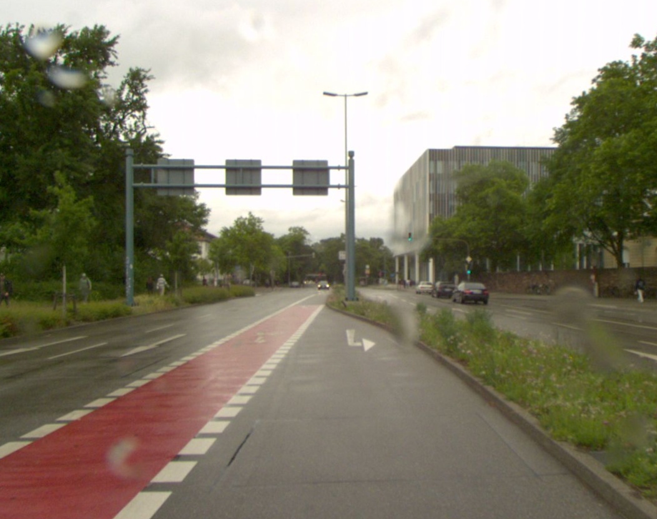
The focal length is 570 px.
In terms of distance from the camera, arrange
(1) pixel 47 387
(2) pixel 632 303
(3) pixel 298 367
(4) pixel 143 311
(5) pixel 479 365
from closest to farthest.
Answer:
(5) pixel 479 365 → (1) pixel 47 387 → (3) pixel 298 367 → (4) pixel 143 311 → (2) pixel 632 303

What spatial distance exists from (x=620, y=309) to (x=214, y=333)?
2372 centimetres

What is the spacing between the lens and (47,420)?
7216mm

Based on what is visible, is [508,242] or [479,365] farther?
[508,242]

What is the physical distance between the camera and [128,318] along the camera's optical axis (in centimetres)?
2451

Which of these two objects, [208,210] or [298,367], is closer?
[298,367]

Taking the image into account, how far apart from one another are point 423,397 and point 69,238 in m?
17.2

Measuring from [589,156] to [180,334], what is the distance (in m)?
27.4

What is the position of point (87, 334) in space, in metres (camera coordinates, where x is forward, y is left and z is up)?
(18.76, 7.92, -2.49)

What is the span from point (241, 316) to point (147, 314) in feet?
15.9

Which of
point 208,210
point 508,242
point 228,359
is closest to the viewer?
point 228,359

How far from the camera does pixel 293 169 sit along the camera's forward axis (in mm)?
28014

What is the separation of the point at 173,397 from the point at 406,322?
10656 millimetres

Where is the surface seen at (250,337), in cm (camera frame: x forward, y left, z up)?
(1660, 229, -230)

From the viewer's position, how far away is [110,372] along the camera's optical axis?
10.9 meters

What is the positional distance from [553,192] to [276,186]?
2032 centimetres

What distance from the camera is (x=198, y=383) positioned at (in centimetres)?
948

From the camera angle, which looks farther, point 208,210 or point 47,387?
point 208,210

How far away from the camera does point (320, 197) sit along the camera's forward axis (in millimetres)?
28271

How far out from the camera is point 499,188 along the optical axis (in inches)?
2466

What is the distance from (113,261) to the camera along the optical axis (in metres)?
40.1

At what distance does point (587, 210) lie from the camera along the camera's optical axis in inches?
1557

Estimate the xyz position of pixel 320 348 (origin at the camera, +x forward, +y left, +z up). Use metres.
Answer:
(13.45, 0.19, -2.13)
